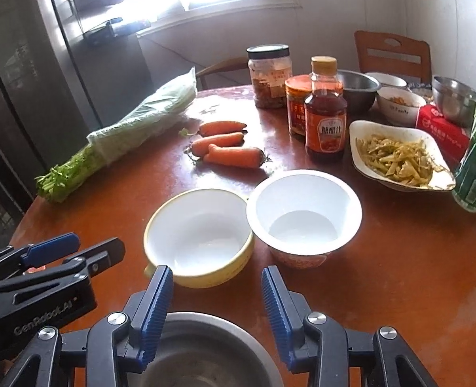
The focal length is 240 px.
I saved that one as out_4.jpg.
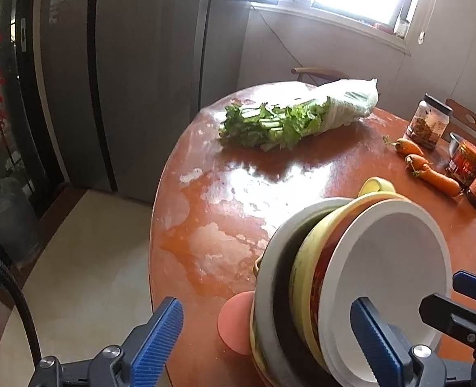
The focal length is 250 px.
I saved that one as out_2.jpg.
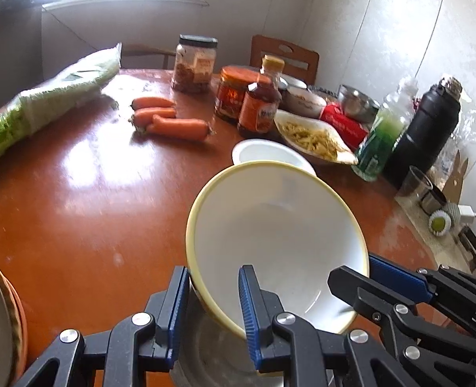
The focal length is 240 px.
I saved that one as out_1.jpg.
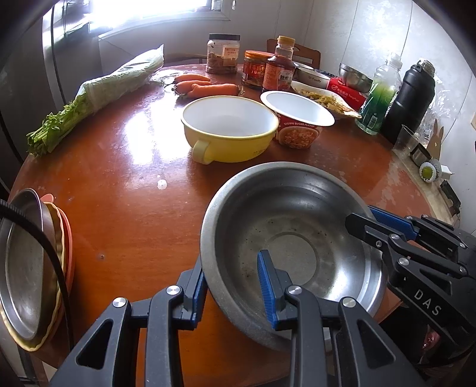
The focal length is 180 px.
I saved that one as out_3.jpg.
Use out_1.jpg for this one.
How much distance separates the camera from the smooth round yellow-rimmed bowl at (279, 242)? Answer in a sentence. Its depth is about 0.160 metres.
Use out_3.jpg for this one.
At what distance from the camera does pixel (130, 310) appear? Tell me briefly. About 0.063 metres from the camera.
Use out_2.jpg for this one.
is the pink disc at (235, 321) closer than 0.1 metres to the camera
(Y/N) N.
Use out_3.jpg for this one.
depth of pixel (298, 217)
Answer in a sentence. It's 0.162 metres away.
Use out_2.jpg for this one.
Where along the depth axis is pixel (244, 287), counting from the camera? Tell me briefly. Looks like 0.199 metres.
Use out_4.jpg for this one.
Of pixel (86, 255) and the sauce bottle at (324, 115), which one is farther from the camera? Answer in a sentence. I think the sauce bottle at (324, 115).
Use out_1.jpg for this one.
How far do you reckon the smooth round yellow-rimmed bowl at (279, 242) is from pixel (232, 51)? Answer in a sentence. I'd say 1.432 metres.
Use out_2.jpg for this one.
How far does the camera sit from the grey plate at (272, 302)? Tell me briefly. 0.110 metres from the camera.
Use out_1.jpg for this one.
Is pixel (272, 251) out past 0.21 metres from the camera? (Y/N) N.
